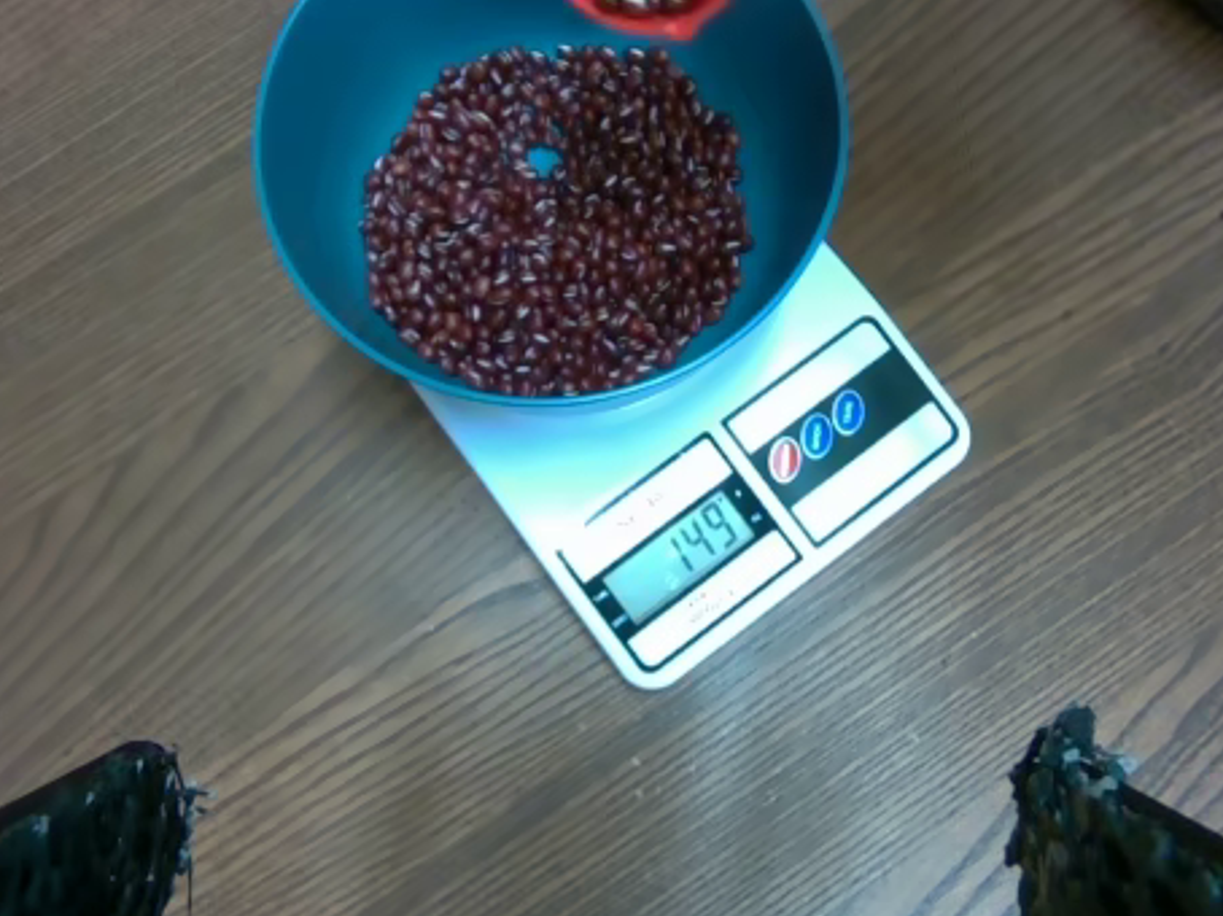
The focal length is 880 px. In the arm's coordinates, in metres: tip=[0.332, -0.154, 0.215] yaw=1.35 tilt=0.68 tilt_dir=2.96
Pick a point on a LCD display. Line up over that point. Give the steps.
LCD display: at (693, 550)
Where the gripper would land: (625, 720)
Error right in the image ≈ 0.023 m
Error up in the image ≈ 0.057 m
Image right, in the arm's axes = (cos(yaw), sin(yaw)) = (cos(1.35), sin(1.35)) = (0.219, 0.976)
Image up, in the arm's axes = (-sin(yaw), cos(yaw)) = (-0.976, 0.219)
Move = error right × image right + error up × image up = 0.023 × (0.219, 0.976) + 0.057 × (-0.976, 0.219) = (-0.051, 0.035) m
Target = tip + move = (0.332, -0.154) + (-0.051, 0.035) = (0.281, -0.119) m
Distance to move = √((-0.051)² + 0.035²) = 0.062 m
Lined up before moving (within 0.02 m)? 0.062 ≥ 0.02, so no
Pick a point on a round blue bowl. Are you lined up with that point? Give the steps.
Round blue bowl: at (297, 160)
Where the gripper would land: (625, 720)
Error right in the image ≈ -0.097 m
Error up in the image ≈ 0.163 m
Image right, in the arm's axes = (cos(yaw), sin(yaw)) = (cos(1.35), sin(1.35)) = (0.219, 0.976)
Image up, in the arm's axes = (-sin(yaw), cos(yaw)) = (-0.976, 0.219)
Move = error right × image right + error up × image up = -0.097 × (0.219, 0.976) + 0.163 × (-0.976, 0.219) = (-0.180, -0.059) m
Target = tip + move = (0.332, -0.154) + (-0.180, -0.059) = (0.152, -0.213) m
Distance to move = √((-0.180)² + (-0.059)²) = 0.189 m
Lined up (within 0.02 m)? 0.189 ≥ 0.02, so no
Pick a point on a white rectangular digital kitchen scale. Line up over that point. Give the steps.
White rectangular digital kitchen scale: at (890, 472)
Where the gripper would land: (625, 720)
Error right in the image ≈ 0.094 m
Error up in the image ≈ 0.086 m
Image right, in the arm's axes = (cos(yaw), sin(yaw)) = (cos(1.35), sin(1.35)) = (0.219, 0.976)
Image up, in the arm's axes = (-sin(yaw), cos(yaw)) = (-0.976, 0.219)
Move = error right × image right + error up × image up = 0.094 × (0.219, 0.976) + 0.086 × (-0.976, 0.219) = (-0.063, 0.111) m
Target = tip + move = (0.332, -0.154) + (-0.063, 0.111) = (0.269, -0.043) m
Distance to move = √((-0.063)² + 0.111²) = 0.128 m
Lined up before moving (within 0.02 m)? 0.128 ≥ 0.02, so no
